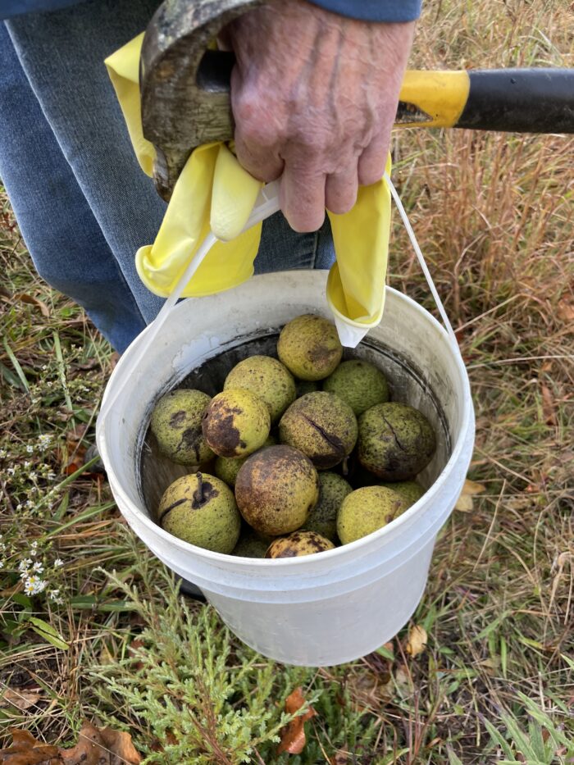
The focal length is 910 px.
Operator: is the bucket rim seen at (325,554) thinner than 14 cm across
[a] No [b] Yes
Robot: a
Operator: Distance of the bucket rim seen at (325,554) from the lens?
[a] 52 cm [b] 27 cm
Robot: a
